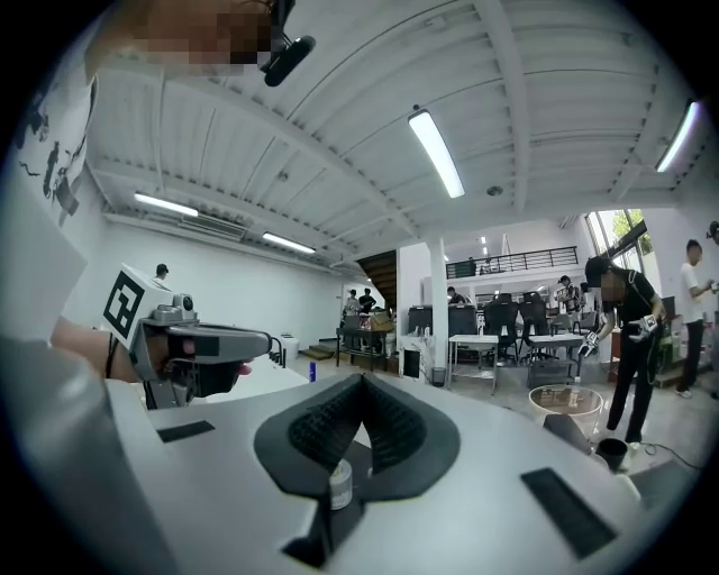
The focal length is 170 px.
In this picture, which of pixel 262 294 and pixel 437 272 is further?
pixel 262 294

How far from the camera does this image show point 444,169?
163.0 cm

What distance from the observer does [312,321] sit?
19.009 feet

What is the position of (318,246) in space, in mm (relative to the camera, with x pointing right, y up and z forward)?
(-1125, 1111, 4295)

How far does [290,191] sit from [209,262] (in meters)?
3.279

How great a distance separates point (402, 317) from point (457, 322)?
124.7 centimetres

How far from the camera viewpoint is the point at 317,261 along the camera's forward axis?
19.161 ft

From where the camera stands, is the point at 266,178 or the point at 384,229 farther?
the point at 384,229

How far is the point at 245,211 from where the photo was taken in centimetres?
271.4

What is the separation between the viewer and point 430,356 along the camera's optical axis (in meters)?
2.778

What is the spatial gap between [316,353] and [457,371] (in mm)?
3838

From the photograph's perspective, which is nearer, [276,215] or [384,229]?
[276,215]

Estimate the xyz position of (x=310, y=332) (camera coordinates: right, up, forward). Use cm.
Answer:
(-177.3, -153.8, 568.4)

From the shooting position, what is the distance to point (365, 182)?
2320 mm

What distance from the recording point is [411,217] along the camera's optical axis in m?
3.274

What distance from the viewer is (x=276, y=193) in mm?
2591

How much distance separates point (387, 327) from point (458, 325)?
64.38 inches

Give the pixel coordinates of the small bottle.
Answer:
(340, 485)
